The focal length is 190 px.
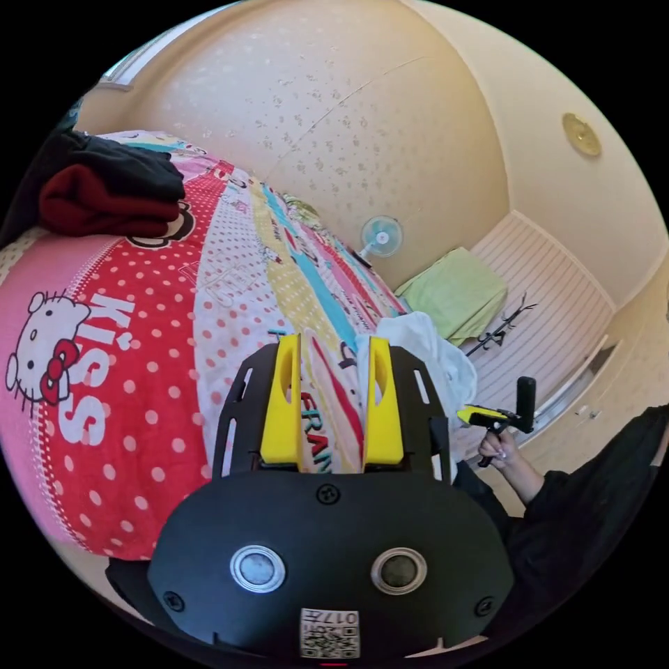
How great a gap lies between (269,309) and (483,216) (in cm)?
337.8

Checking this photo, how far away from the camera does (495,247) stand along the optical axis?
2269 mm

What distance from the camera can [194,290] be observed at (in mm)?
184

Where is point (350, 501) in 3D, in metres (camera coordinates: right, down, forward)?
(0.003, 0.044, 0.044)

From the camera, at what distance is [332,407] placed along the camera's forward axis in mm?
230

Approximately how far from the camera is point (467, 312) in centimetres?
222.8

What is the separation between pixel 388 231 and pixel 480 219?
1843 mm

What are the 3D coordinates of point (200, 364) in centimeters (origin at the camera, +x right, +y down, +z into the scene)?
(-11.5, 1.9, 13.9)

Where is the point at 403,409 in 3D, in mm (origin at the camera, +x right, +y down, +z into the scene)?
(27, 29, 78)

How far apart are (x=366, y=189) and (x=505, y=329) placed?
2.463 metres

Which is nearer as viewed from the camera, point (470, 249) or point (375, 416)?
point (375, 416)

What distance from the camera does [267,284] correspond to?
0.325 metres

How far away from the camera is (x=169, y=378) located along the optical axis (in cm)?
11.0

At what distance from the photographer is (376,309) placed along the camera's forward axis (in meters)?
0.882

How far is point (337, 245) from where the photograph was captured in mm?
1445

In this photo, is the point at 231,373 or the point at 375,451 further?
the point at 231,373

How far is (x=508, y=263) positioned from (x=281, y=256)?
3.299m

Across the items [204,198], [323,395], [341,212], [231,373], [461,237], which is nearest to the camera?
[231,373]

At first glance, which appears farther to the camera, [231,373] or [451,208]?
[451,208]

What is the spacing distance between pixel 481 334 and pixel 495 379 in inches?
26.42

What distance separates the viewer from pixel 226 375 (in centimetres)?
15.4

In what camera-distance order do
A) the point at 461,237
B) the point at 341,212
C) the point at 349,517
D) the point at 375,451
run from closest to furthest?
the point at 349,517
the point at 375,451
the point at 341,212
the point at 461,237

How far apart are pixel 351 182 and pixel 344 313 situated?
1.593 m
